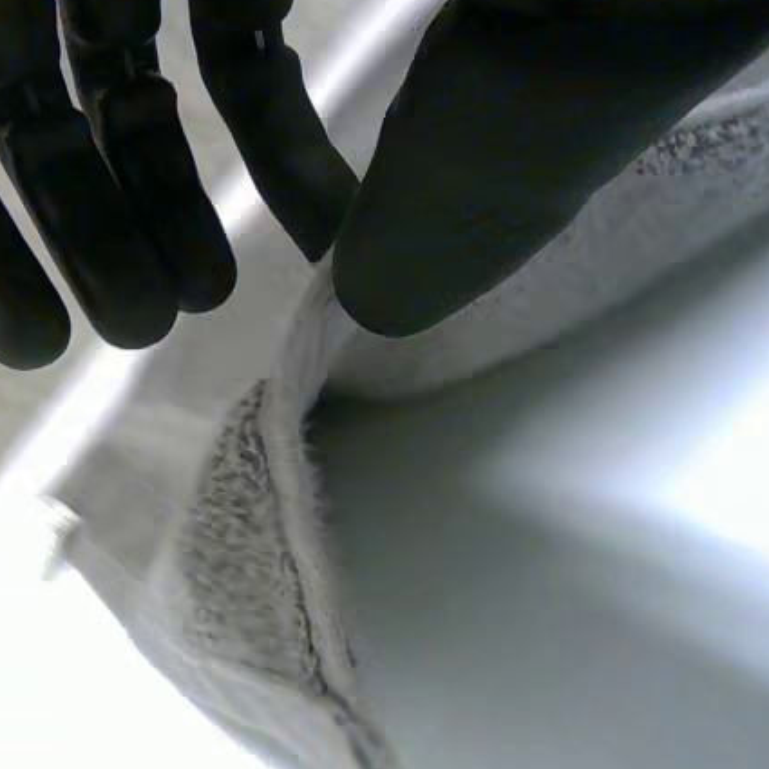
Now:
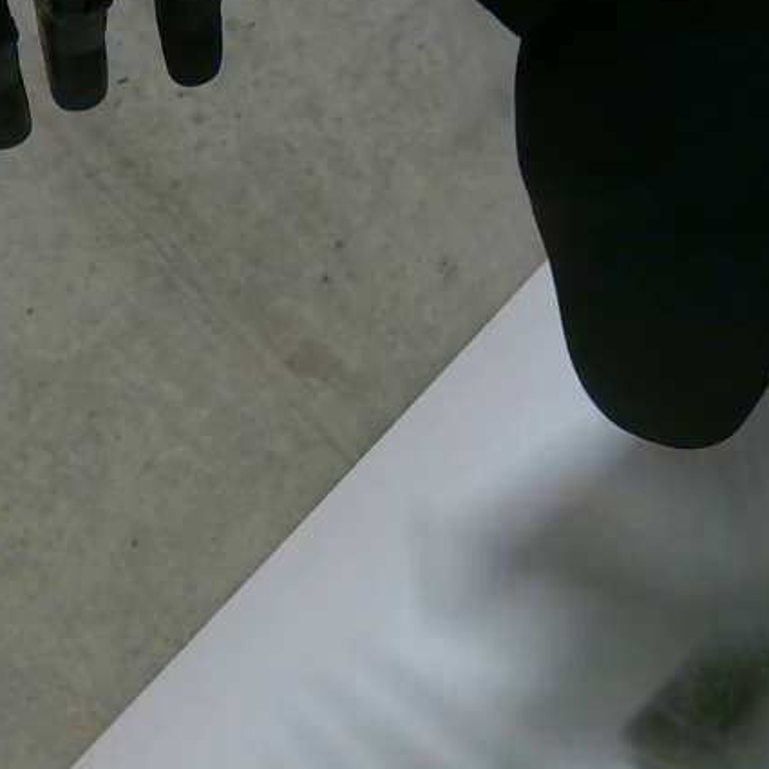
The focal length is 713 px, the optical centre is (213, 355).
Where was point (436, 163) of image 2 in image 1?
out of view
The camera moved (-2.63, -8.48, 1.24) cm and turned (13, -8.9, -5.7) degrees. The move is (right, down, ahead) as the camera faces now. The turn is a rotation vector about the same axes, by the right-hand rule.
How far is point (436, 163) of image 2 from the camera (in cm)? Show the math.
Match in image 1: out of view, so can't triangulate
Estimated depth ≈ 75.0 cm
